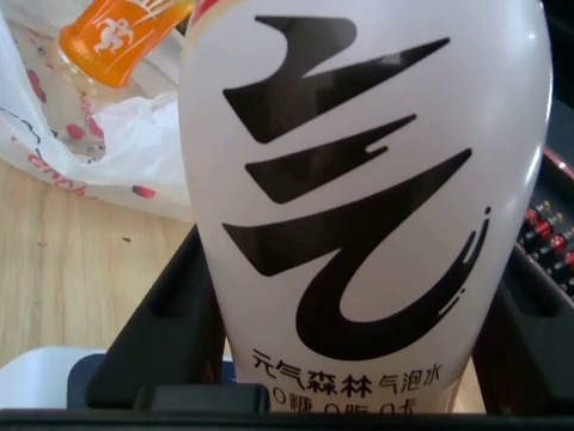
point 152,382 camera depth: 6.7 centimeters.
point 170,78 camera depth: 44.0 centimeters.
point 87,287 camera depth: 24.0 centimeters.
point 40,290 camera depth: 21.5 centimeters.
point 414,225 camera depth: 6.1 centimeters.
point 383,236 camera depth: 6.2 centimeters.
